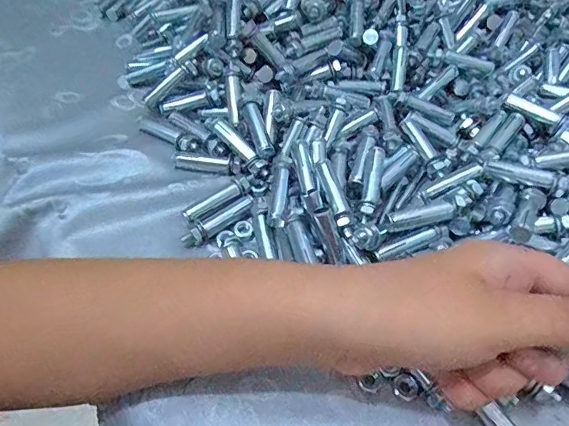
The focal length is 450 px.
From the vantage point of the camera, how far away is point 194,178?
0.322 m

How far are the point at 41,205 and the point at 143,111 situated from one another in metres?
0.108

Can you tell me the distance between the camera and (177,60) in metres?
0.367

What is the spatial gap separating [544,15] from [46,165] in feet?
1.462

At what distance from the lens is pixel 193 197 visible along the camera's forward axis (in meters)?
0.308

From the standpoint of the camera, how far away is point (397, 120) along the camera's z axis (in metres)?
0.338

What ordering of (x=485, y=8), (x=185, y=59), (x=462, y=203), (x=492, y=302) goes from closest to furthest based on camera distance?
(x=492, y=302)
(x=462, y=203)
(x=185, y=59)
(x=485, y=8)

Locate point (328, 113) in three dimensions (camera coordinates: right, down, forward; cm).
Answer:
(3.2, -7.3, 32.9)

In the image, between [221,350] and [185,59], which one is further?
[185,59]

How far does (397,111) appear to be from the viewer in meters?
0.342

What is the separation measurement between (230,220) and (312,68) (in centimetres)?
14.3

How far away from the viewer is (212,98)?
0.345 meters

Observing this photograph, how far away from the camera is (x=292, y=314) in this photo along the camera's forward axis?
7.40 inches

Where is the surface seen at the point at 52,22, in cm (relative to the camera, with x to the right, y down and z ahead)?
(-21.6, -17.7, 42.0)

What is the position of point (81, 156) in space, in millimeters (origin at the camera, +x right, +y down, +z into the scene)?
(-148, -41, 330)

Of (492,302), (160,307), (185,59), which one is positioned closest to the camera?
(492,302)

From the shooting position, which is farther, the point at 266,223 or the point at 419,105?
the point at 419,105

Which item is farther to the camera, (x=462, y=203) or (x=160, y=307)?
(x=462, y=203)

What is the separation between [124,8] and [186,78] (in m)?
0.125

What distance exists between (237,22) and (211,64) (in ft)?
0.124

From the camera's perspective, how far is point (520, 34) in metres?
0.417

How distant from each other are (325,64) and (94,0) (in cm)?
24.7

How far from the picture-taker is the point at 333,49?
1.213 ft
